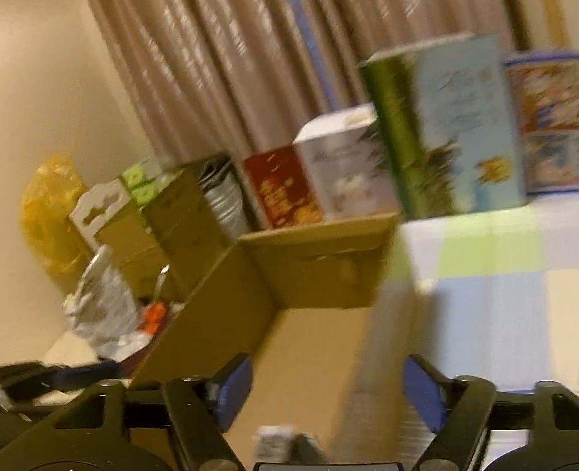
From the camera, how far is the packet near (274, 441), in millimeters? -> about 319 mm
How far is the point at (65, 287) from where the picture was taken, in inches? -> about 58 in
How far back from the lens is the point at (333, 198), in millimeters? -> about 615 mm
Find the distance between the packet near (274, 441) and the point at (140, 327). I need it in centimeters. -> about 92 cm
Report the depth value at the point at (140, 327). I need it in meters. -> about 1.11 m
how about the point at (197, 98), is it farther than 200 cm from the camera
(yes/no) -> no
